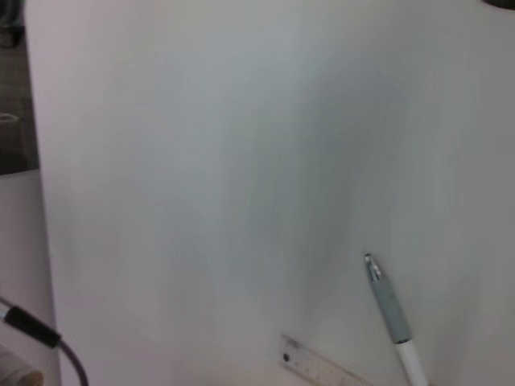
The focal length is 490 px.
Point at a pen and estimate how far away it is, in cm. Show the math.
Position in the image: (390, 307)
Edges: (386, 323), (405, 316)
Size in the image = sqrt((405 - 386)^2 + (323 - 316)^2) = 20 px
True size ≈ 1.2 cm
Distance = focal length * true size / size in the image = 490 * 1.2 / 20 = 29.4 cm
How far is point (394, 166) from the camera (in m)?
0.286
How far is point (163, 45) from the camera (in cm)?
37.9
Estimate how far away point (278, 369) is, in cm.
38.0
